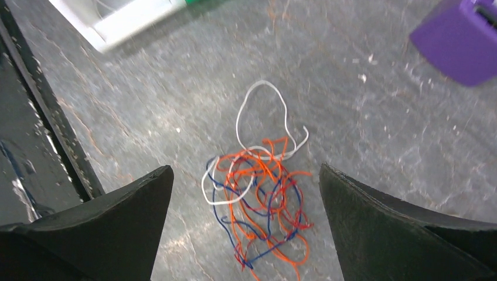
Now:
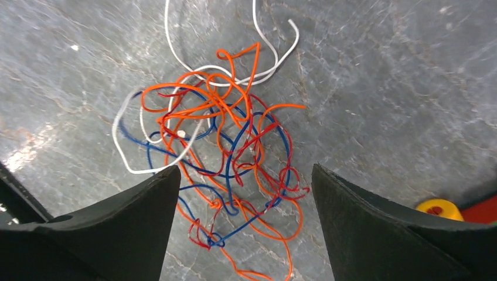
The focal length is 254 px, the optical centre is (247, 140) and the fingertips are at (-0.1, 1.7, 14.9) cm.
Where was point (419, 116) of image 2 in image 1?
[379, 185]
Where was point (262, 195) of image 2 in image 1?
[281, 233]
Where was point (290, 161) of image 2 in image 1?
[302, 208]
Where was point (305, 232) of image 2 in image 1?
[310, 263]
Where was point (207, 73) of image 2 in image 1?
[255, 150]
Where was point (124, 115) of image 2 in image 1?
[199, 171]
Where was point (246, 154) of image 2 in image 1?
[273, 203]
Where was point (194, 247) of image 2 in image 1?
[229, 272]
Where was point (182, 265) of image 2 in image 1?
out of view
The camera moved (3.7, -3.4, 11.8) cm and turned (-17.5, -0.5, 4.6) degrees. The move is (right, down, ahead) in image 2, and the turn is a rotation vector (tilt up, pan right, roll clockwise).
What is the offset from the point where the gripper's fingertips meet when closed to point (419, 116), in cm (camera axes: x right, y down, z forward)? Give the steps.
Match in image 1: (379, 185)
Lens distortion: small
Corrected for the turn = (379, 185) rotated by (17.5, 0.5, -4.6) degrees = (382, 96)
Shift in x = 382 - 419 = -37 px
Pixels from centre = 382 - 247 = 135 px
Depth = (focal length × move right - pixels from centre × move ahead) / shift = (254 × 3.7 - 135 × 11.8) / (-37) = (939.8 - 1593) / (-37) = -653.2 / (-37) = 17.7 cm
Right of the camera ≈ 12.2 cm
Down from the camera ≈ -1.7 cm
From the fingertips = (right, down, depth) - fingertips = (12.2, -1.7, 17.7) - (-0.1, 1.7, 14.9) = (12.3, -3.4, 2.8) cm
Between the fingers? no
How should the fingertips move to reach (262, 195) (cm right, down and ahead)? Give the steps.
Match in image 1: (281, 233)
Lens distortion: small
Corrected for the turn = (281, 233) rotated by (17.5, 0.5, -4.6) degrees = (285, 149)
Shift in y = 149 - 195 = -46 px
Pixels from centre = 149 - 140 = 9 px
Depth = (focal length × move down - pixels from centre × move ahead) / shift = (254 × (-3.4) - 9 × 11.8) / (-46) = (-863.6 - 106.2) / (-46) = -969.8 / (-46) = 21.1 cm
Right of the camera = (x - centre x) × depth / focal length = (262 - 247) × 21.1 / 254 = 1.2 cm
Down from the camera = (y - centre y) × depth / focal length = (195 - 140) × 21.1 / 254 = 4.6 cm
From the fingertips = (right, down, depth) - fingertips = (1.2, 4.6, 21.1) - (-0.1, 1.7, 14.9) = (1.3, 2.9, 6.2) cm
Between the fingers? no
